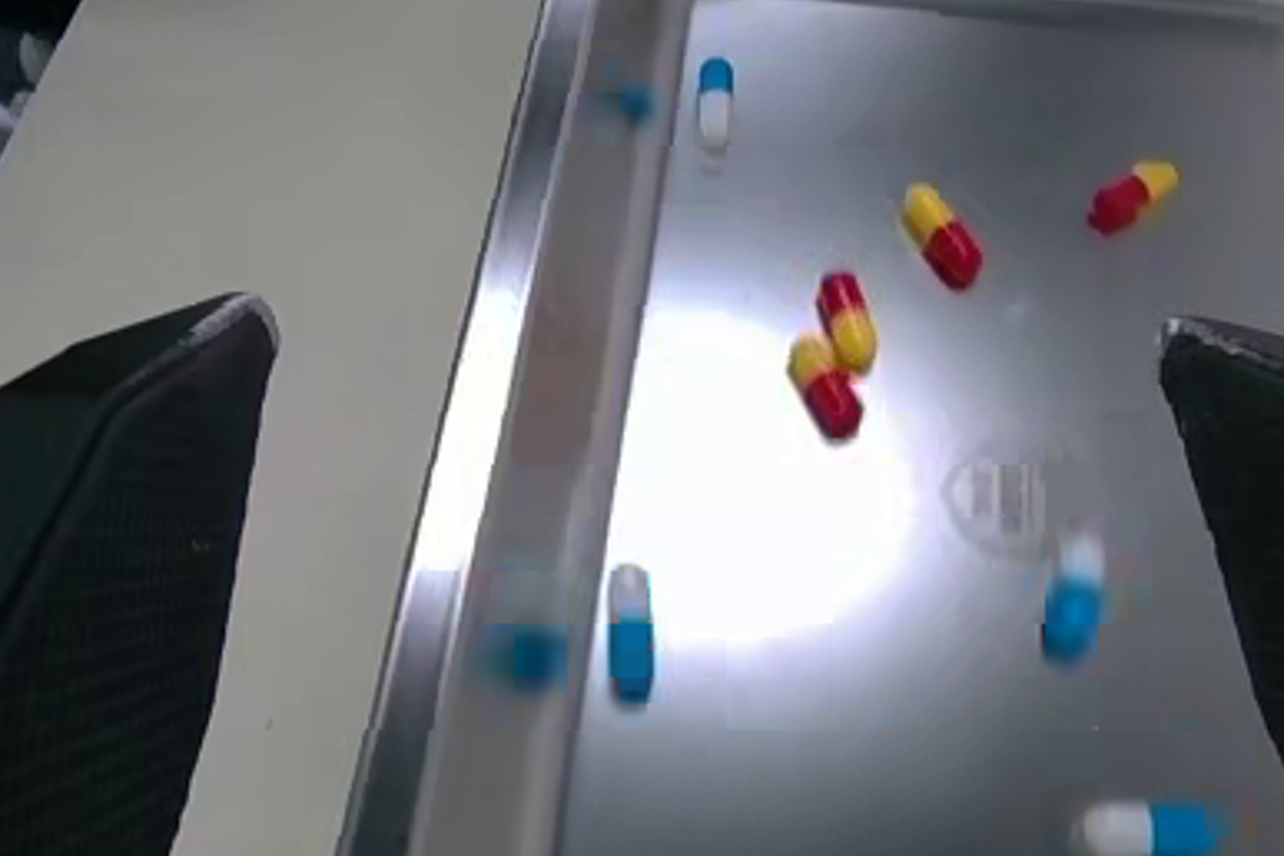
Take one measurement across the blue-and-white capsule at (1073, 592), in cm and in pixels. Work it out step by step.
Real size ≈ 2.2 cm
Edges: (1073, 535), (1073, 661)
Size in the image = 661 − 535 = 126 px
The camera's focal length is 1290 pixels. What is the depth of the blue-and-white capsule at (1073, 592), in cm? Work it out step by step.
Depth = focal length × real size / size in the image = 1290 × 2.2 / 126 = 22.5 cm
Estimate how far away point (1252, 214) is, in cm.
26.2
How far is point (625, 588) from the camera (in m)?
0.217
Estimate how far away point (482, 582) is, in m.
0.202
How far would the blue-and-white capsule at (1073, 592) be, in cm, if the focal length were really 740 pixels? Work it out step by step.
Depth = focal length × real size / size in the image = 740 × 2.2 / 126 = 12.9 cm
